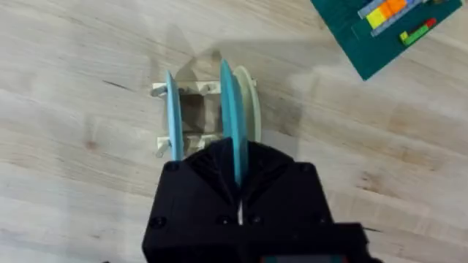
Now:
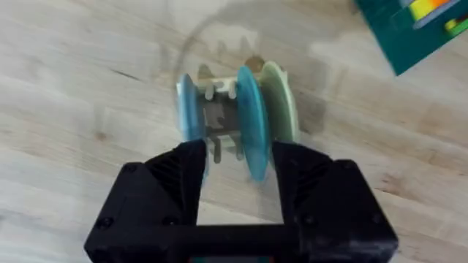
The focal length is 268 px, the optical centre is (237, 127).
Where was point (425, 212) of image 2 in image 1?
[404, 209]
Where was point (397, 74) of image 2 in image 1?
[364, 79]
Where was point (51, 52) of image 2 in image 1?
[46, 66]
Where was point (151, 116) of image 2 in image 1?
[140, 124]
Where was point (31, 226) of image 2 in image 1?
[14, 244]
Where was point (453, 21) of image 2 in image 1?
[405, 33]
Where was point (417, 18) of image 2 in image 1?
[374, 26]
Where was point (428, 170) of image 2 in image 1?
[402, 167]
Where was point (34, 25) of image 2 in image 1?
[31, 41]
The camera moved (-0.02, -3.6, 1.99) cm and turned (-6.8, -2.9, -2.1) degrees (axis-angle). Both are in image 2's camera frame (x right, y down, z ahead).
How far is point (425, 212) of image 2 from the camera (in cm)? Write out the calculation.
Same point in image 1: (404, 209)
Lens distortion: small
Corrected for the turn = (404, 209) rotated by (6.8, 2.9, 2.1) degrees = (415, 184)
Parallax in y = 184 - 212 = -28 px
Pixels from centre = 184 - 127 = 57 px
Depth = (focal length × move down - pixels from centre × move ahead) / parallax = (268 × (-3.6) - 57 × 1.99) / (-28) = (-964.8 - 113.43) / (-28) = -1078.23 / (-28) = 38.5 cm
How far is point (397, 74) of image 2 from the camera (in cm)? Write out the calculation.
Same point in image 1: (364, 79)
Lens distortion: small
Corrected for the turn = (364, 79) rotated by (6.8, 2.9, 2.1) degrees = (387, 49)
Parallax in y = 49 - 74 = -25 px
Pixels from centre = 49 - 127 = -78 px
Depth = (focal length × move down - pixels from centre × move ahead) / parallax = (268 × (-3.6) - (-78) × 1.99) / (-25) = (-964.8 - (-155.22)) / (-25) = -809.58 / (-25) = 32.4 cm
